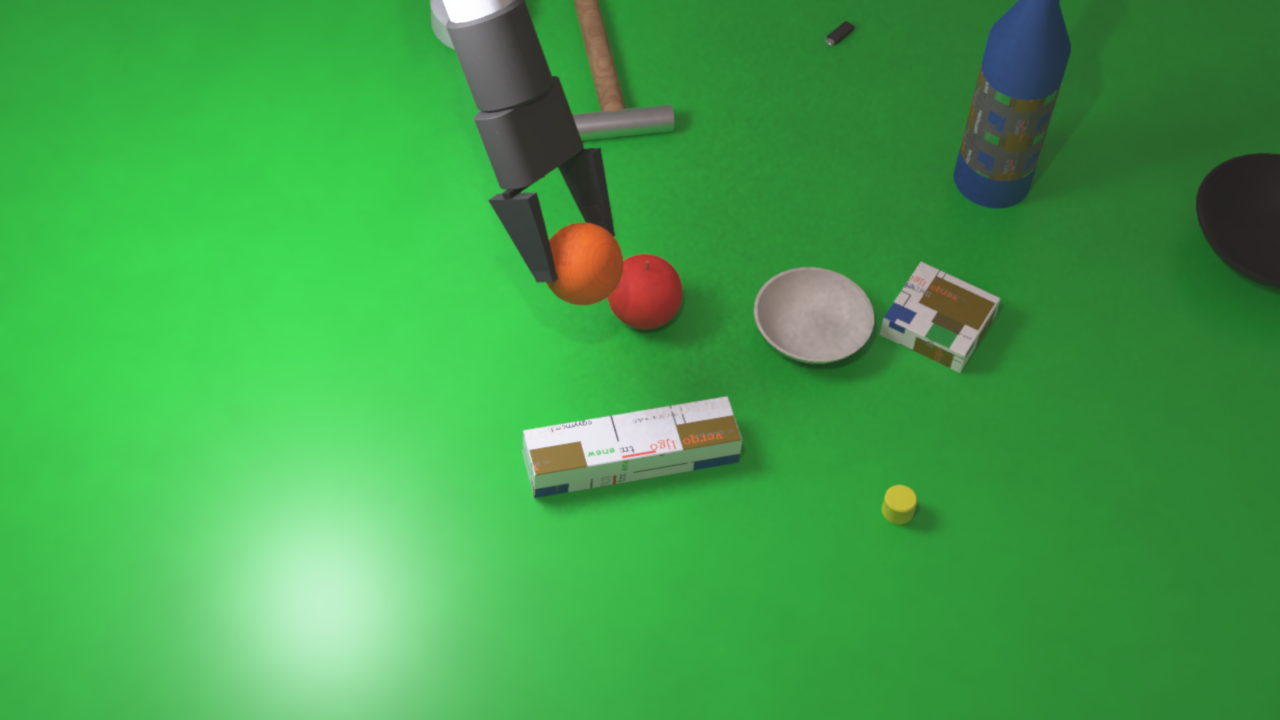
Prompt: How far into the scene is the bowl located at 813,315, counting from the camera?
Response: Somewhere near 195 cm.

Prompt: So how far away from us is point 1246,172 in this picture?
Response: Somewhere near 206 cm.

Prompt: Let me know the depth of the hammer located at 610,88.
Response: Depth: 209 cm.

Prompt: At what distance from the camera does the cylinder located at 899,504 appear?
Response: It's 181 cm away.

